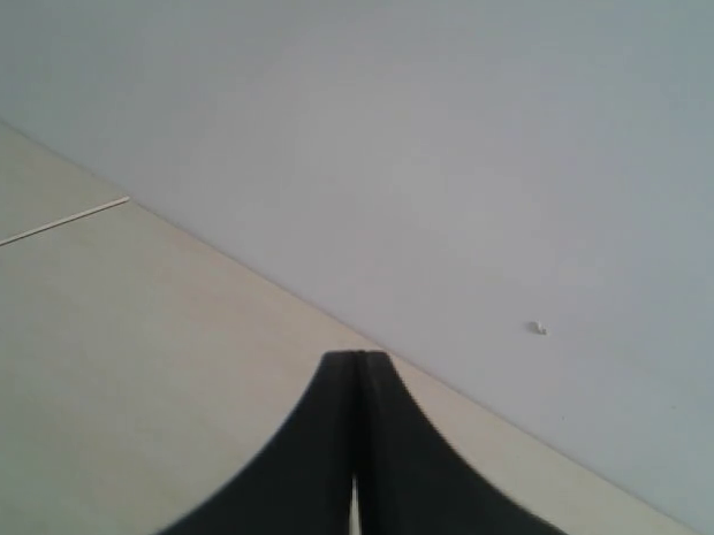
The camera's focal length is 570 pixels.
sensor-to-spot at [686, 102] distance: 51.6cm.
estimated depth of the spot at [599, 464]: 69.6cm.
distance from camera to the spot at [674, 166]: 54.2cm.
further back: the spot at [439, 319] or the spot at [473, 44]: The spot at [439, 319].
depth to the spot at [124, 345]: 49.2cm.
